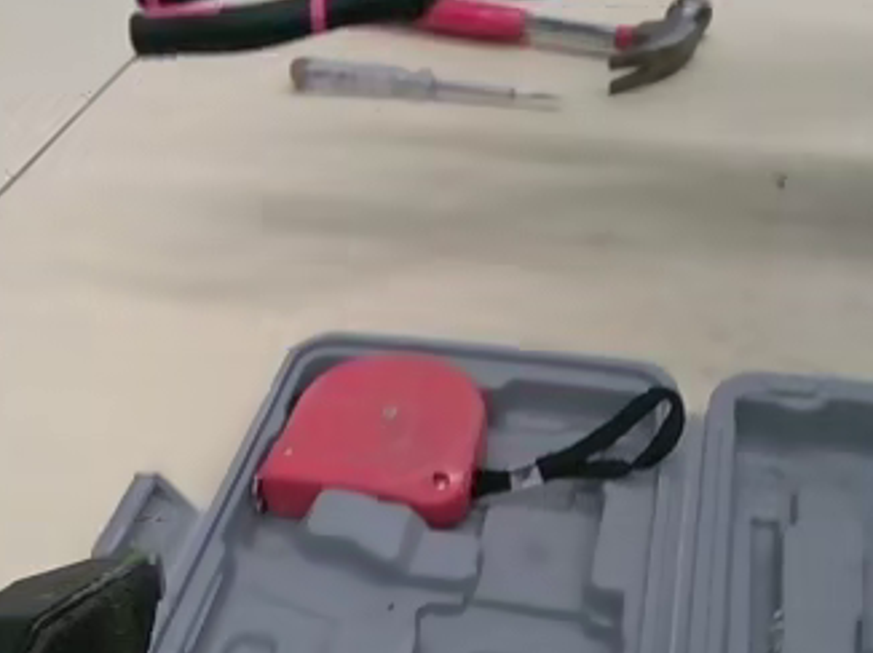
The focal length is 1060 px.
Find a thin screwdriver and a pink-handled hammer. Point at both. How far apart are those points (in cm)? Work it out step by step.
Thin screwdriver: at (419, 81), depth ≈ 47.6 cm
Pink-handled hammer: at (662, 36), depth ≈ 46.7 cm
Offset across the image ≈ 11.0 cm
Depth offset = 47.6 - 46.7 = 0.9 cm
Distance = √(offset across the image² + depth offset²) = √(11.0² + 0.9²) = 11.0 cm
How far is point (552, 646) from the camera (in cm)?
25.9
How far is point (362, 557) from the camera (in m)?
0.276
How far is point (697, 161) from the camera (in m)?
0.420
